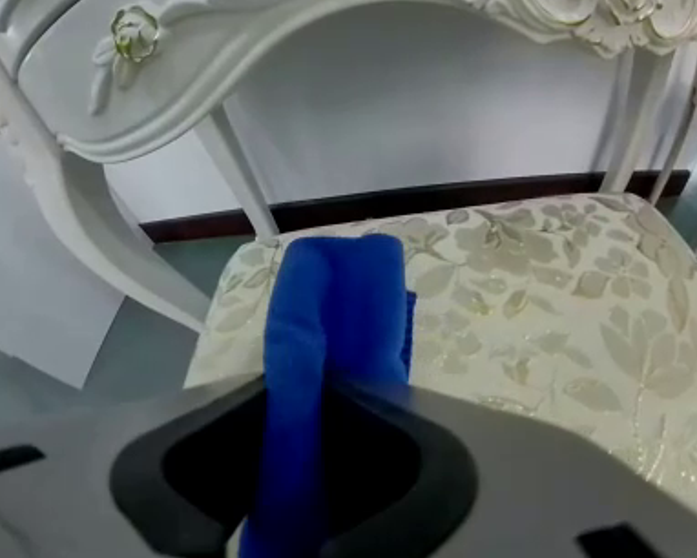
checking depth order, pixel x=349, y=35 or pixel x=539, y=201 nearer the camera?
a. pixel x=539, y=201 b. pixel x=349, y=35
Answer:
a
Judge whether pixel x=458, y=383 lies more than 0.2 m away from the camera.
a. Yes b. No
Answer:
b
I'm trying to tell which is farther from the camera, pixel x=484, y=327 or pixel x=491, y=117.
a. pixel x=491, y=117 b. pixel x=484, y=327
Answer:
a
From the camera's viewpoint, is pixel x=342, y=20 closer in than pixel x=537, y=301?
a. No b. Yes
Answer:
a
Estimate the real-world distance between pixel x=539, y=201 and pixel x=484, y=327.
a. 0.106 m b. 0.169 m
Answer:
a
